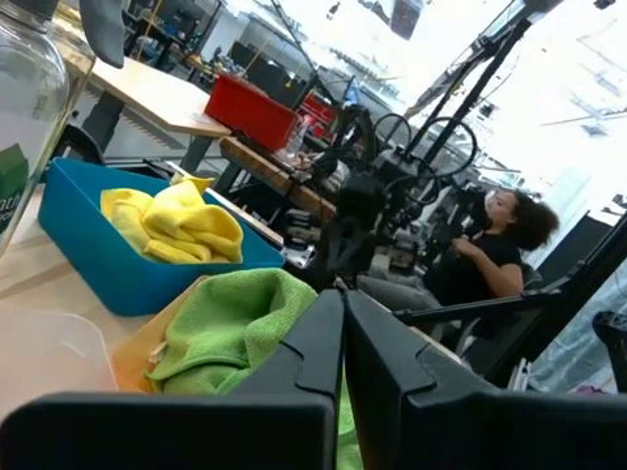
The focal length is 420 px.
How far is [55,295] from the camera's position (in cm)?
36.8

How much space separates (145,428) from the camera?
34mm

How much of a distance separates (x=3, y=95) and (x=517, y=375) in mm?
786

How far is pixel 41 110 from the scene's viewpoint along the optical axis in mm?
200

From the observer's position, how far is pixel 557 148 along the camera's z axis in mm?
4427

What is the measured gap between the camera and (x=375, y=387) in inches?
2.95

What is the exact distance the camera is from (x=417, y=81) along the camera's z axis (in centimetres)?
457.6

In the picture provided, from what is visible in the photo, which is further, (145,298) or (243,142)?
(243,142)

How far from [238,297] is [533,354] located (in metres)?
0.605

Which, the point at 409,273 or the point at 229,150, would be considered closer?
the point at 409,273

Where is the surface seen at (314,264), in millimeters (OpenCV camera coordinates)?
(0, 53, 766)

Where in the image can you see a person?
(481, 255)

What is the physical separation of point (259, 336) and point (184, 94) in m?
2.178

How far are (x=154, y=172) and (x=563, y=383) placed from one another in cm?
329.4

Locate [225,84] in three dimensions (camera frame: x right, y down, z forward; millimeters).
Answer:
(-436, -743, 2080)

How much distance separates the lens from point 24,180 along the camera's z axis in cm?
21.6

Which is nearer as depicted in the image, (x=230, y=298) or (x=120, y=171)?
(x=230, y=298)

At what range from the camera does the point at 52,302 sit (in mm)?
360
